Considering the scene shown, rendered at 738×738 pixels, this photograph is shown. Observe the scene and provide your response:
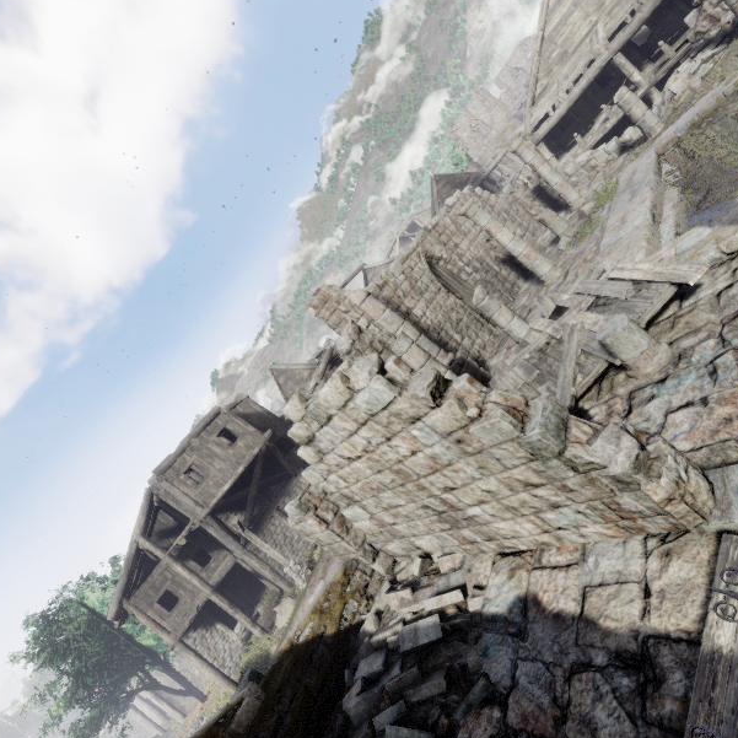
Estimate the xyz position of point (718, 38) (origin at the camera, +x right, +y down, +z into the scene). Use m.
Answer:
(12.11, -11.42, 14.09)

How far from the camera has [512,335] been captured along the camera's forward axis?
11.4 m

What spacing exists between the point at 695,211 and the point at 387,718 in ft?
39.5

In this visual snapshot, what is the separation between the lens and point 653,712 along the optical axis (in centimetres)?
344

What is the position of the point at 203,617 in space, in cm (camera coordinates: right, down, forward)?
(-949, 1420, 2199)

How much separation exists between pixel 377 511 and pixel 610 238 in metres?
9.52

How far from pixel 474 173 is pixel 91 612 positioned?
50.0 m

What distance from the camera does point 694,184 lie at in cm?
1022

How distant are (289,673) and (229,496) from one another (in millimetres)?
13500

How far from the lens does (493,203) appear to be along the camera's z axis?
19575 millimetres

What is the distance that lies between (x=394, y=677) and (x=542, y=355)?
23.6 ft

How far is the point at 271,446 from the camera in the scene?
21206 mm

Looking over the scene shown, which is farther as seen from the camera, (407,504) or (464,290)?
(464,290)

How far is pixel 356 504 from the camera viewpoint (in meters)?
7.91

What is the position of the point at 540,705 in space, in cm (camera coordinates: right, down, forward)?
(190, 372, 429)

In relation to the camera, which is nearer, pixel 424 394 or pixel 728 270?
pixel 424 394

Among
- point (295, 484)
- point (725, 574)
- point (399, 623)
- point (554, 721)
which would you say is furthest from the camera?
point (295, 484)

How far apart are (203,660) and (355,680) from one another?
710 inches

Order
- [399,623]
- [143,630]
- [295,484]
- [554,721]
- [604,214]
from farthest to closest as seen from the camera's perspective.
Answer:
[143,630], [295,484], [604,214], [399,623], [554,721]

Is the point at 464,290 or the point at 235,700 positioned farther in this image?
the point at 464,290

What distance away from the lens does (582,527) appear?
200 inches

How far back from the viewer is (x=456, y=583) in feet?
21.9

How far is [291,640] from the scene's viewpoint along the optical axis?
7.54 m
